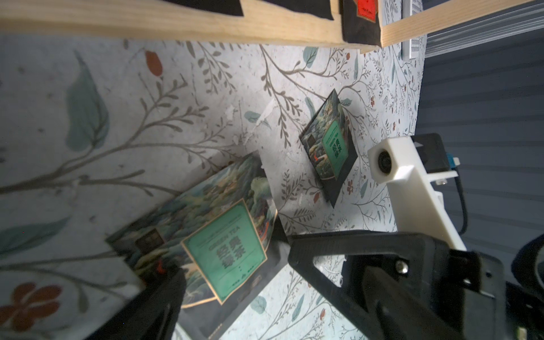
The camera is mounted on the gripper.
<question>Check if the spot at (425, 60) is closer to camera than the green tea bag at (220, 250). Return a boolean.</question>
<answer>False</answer>
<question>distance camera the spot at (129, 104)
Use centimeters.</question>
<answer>Close to 7.9 cm.</answer>
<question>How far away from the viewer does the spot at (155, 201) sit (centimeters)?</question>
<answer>Approximately 8.8 cm.</answer>
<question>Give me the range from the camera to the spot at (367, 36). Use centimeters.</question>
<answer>Close to 17.1 cm.</answer>
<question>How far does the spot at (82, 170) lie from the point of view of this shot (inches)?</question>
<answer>Somewhere near 2.8 in.</answer>
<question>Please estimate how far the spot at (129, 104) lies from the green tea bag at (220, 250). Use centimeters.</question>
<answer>They're about 8.0 cm apart.</answer>
